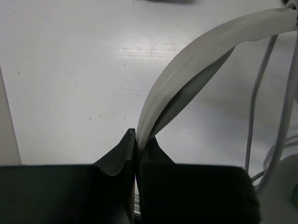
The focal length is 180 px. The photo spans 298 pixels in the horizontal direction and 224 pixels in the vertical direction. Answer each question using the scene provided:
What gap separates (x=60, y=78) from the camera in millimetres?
358

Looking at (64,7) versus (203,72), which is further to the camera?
(64,7)

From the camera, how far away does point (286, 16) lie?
8.4 centimetres

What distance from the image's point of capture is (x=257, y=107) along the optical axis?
28.0 centimetres

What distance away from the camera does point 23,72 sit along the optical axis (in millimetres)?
378

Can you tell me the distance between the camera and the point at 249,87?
0.899 ft

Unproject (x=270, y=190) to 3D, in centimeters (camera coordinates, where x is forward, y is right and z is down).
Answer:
(31.1, 20.9, 13.3)

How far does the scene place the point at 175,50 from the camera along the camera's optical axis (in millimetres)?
287

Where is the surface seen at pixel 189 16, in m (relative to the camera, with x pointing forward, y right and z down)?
(0.267, 0.059, -0.143)

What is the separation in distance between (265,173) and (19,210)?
361 millimetres

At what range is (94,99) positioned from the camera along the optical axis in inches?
13.90

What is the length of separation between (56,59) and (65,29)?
0.059 m

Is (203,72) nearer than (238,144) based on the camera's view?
Yes

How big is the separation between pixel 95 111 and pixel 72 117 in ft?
0.195

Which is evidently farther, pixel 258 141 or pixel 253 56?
pixel 258 141

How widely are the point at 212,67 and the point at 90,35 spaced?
11.10 inches

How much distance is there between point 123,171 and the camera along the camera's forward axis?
0.229ft

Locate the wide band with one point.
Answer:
[186, 79]
